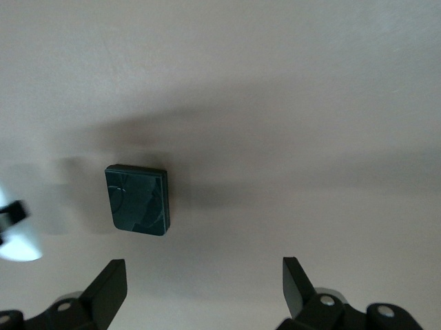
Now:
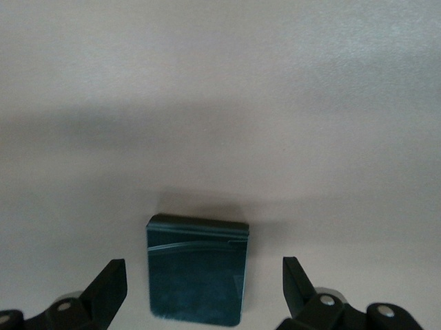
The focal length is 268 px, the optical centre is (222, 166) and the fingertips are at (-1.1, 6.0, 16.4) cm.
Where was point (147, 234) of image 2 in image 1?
[105, 174]
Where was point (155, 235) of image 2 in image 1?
[111, 175]
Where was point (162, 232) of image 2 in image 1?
[116, 173]
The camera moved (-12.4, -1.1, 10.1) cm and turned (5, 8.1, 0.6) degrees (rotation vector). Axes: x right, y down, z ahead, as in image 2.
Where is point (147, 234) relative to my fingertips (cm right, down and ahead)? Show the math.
Same point in image 1: (105, 174)
Lens distortion: small
With the camera's turn undone = (105, 174) rotated by (-5, -8.1, -0.6) degrees = (56, 201)
Parallax in x = 56 − 147 = -91 px
Pixels from centre = 56 − 222 = -166 px
Depth = (focal length × move right − pixels from centre × move ahead) ÷ parallax = (268 × (-12.4) − (-166) × 10.1) ÷ (-91) = (-3323.2 − (-1676.6)) ÷ (-91) = -1646.6 ÷ (-91) = 18.1 cm
Right of the camera = (x − centre x) × depth ÷ focal length = (147 − 222) × 18.1 ÷ 268 = -5.1 cm
Down from the camera = (y − centre y) × depth ÷ focal length = (234 − 166) × 18.1 ÷ 268 = 4.6 cm
From the fingertips = (right, down, depth) − fingertips = (-5.1, 4.6, 18.1) − (-1.1, 6.0, 16.4) = (-4.0, -1.4, 1.7) cm
Between the fingers? no
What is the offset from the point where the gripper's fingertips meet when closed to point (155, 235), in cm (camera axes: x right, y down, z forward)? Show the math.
Same point in image 1: (111, 175)
Lens distortion: small
With the camera's turn undone = (111, 175) rotated by (-5, -8.1, -0.6) degrees = (63, 202)
Parallax in x = 63 − 155 = -92 px
Pixels from centre = 63 − 222 = -159 px
Depth = (focal length × move right − pixels from centre × move ahead) ÷ parallax = (268 × (-12.4) − (-159) × 10.1) ÷ (-92) = (-3323.2 − (-1605.9)) ÷ (-92) = -1717.3 ÷ (-92) = 18.7 cm
Right of the camera = (x − centre x) × depth ÷ focal length = (155 − 222) × 18.7 ÷ 268 = -4.7 cm
Down from the camera = (y − centre y) × depth ÷ focal length = (235 − 166) × 18.7 ÷ 268 = 4.8 cm
From the fingertips = (right, down, depth) − fingertips = (-4.7, 4.8, 18.7) − (-1.1, 6.0, 16.4) = (-3.6, -1.2, 2.3) cm
Between the fingers? no
